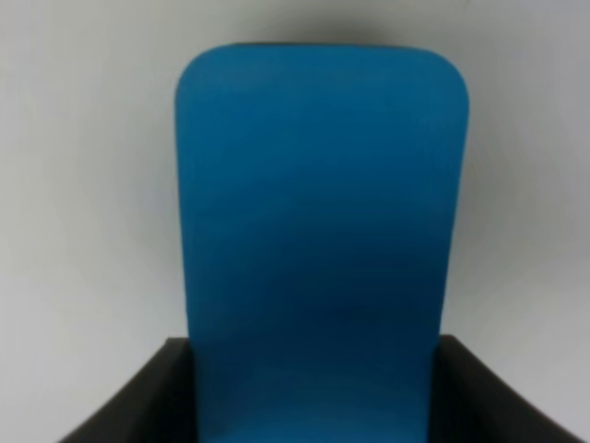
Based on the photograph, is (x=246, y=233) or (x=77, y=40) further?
(x=77, y=40)

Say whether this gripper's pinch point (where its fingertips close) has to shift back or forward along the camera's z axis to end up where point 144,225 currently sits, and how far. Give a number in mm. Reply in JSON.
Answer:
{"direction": "forward", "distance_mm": 23}

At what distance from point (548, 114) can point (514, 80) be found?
0.012 m

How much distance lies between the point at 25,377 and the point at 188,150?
0.101 metres

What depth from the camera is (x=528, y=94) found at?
12.8 centimetres

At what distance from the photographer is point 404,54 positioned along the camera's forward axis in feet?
0.318

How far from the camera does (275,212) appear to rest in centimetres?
10.4

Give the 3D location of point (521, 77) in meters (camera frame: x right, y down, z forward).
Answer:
(0.051, -0.033, 0.127)

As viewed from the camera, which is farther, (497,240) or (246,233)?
(497,240)

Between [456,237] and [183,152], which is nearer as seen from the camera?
[183,152]

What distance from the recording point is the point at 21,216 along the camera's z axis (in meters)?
0.142

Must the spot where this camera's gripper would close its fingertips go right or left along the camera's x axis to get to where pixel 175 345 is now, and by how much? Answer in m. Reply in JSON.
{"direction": "left", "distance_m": 0.030}

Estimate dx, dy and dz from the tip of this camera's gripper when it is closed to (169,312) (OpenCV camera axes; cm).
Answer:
(-3.9, -0.7, 3.2)

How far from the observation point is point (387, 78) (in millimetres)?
98

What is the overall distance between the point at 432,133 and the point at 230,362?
0.196 feet

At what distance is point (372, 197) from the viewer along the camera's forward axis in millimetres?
104

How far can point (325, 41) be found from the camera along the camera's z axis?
125 millimetres

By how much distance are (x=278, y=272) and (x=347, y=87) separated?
37 mm

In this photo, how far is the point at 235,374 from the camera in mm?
114

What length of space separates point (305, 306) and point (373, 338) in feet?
0.051

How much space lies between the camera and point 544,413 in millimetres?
94

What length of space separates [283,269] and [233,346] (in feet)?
0.064

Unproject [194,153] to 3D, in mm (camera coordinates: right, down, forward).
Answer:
(-18, -13, 101)

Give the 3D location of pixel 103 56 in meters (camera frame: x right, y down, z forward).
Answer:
(-0.043, -0.038, 0.127)

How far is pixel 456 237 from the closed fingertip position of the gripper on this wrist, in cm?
5.1
